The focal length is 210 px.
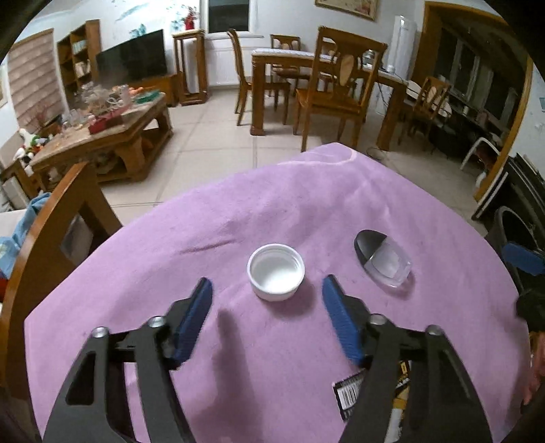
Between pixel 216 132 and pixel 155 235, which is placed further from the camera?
pixel 216 132

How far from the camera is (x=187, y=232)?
0.522 ft

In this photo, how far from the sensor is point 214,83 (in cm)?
256.7

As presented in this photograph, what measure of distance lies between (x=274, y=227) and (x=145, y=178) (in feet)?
4.939

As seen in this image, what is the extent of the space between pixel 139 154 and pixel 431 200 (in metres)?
1.574

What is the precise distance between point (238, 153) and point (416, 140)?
242.6 cm

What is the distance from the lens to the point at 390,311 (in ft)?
0.417

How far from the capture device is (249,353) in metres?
0.110

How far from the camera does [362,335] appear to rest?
0.229ft

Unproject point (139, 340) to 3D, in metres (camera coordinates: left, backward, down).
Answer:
(0.049, -0.061, 0.043)

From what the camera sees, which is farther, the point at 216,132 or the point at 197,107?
the point at 197,107

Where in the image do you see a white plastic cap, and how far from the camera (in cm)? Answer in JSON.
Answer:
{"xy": [276, 271], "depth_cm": 14.2}

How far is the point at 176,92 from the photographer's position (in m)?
2.284

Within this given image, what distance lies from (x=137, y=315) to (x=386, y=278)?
0.606ft

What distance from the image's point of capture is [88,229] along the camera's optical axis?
665mm

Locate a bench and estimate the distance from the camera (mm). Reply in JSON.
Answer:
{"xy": [306, 204], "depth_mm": 185}

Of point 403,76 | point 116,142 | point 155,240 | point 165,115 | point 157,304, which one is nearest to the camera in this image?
point 157,304

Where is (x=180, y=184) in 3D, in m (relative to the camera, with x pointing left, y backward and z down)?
(0.585, -1.292, -0.295)

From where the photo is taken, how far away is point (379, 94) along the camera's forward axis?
216.8cm
